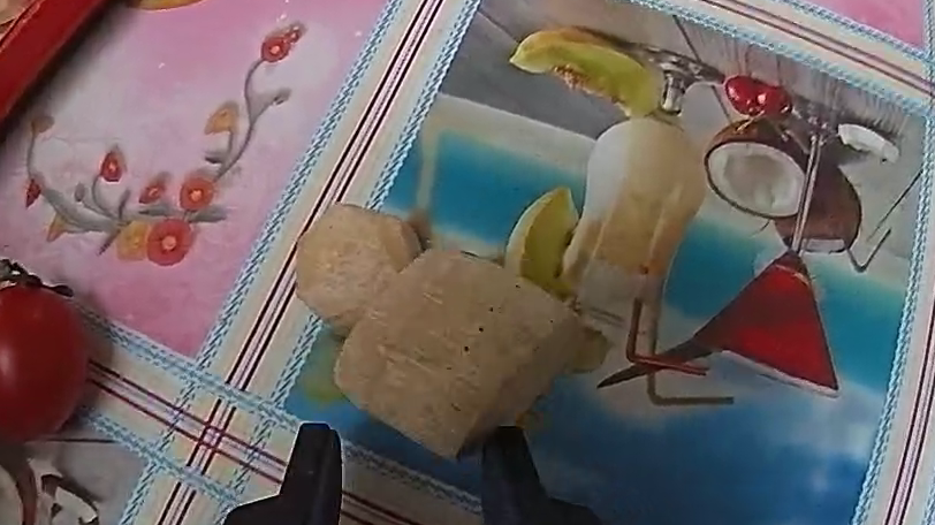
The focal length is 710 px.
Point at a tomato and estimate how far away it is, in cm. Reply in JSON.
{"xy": [25, 342], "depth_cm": 13.2}
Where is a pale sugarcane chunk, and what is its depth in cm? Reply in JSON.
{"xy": [460, 347], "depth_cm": 11.7}
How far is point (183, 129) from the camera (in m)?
0.173
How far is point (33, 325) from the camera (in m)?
0.134
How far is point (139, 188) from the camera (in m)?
0.168
